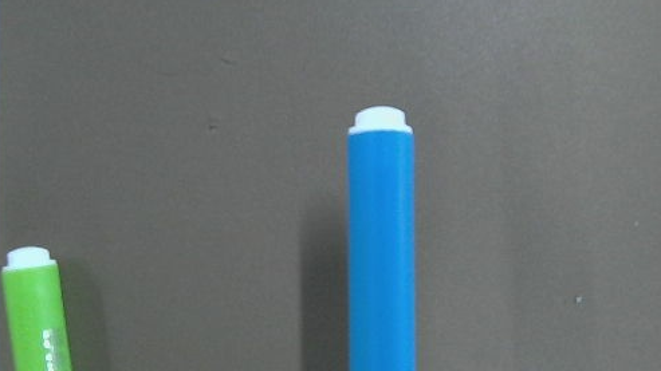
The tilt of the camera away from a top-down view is 4°.
